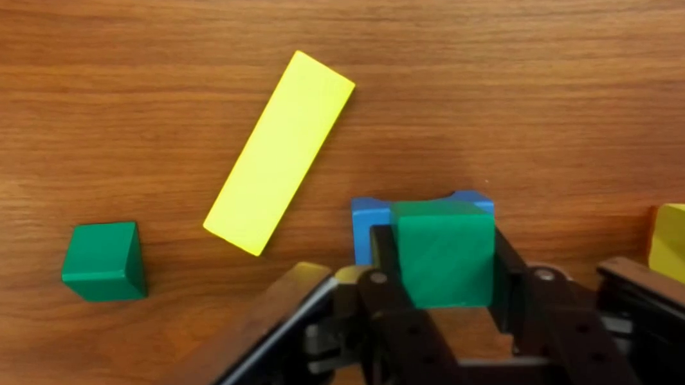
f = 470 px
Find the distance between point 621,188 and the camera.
0.224 metres
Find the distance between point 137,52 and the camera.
0.219 metres
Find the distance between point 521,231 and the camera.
0.229 metres
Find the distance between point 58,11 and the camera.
0.217 metres
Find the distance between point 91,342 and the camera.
0.246 metres
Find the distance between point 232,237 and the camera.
0.218 metres
